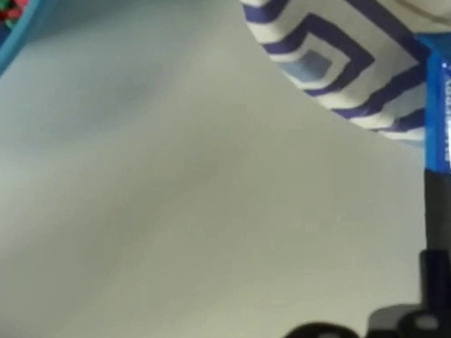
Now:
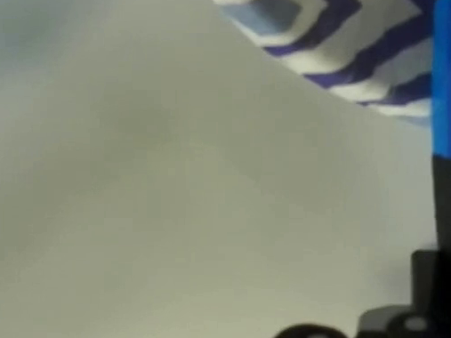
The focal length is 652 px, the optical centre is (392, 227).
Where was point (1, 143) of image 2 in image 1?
[109, 177]
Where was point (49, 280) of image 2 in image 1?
[144, 278]
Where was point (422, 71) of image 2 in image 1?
[418, 107]
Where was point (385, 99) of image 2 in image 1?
[391, 127]
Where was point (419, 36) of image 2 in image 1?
[416, 81]
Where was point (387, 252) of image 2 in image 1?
[397, 248]
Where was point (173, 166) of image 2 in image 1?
[235, 189]
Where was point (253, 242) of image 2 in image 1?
[296, 244]
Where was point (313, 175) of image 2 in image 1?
[340, 192]
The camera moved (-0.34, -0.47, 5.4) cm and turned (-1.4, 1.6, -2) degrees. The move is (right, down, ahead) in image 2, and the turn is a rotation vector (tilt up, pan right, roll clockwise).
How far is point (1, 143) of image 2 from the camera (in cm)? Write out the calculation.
In image 1: (109, 177)
Lens distortion: small
Without the rotation = (109, 177) rotated by (1.4, -1.6, 2) degrees = (89, 150)
Parallax in x = 89 - 1 = 88 px
Pixels from centre = 89 - 392 = -303 px
Depth = (focal length * move right - pixels from centre * move ahead) / parallax = (652 * (-0.34) - (-303) * 5.4) / 88 = (-221.68 - (-1636.2)) / 88 = 1414.52 / 88 = 16.1 cm
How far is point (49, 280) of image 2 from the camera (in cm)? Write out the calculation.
In image 1: (144, 278)
Lens distortion: small
Without the rotation = (144, 278) rotated by (1.4, -1.6, 2) degrees = (122, 253)
Parallax in x = 122 - 49 = 73 px
Pixels from centre = 122 - 392 = -270 px
Depth = (focal length * move right - pixels from centre * move ahead) / parallax = (652 * (-0.34) - (-270) * 5.4) / 73 = (-221.68 - (-1458)) / 73 = 1236.32 / 73 = 16.9 cm
